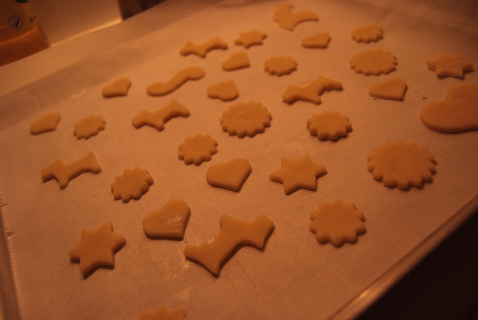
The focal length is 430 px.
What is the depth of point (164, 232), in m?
0.319
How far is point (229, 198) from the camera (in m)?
0.336
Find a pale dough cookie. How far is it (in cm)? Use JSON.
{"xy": [230, 241], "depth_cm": 30.5}
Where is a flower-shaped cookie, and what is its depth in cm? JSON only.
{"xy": [401, 164], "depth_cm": 32.5}
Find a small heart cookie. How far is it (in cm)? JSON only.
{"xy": [229, 173], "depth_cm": 34.5}
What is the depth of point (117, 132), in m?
0.409
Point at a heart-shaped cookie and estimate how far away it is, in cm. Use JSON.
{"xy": [168, 220], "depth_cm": 32.4}
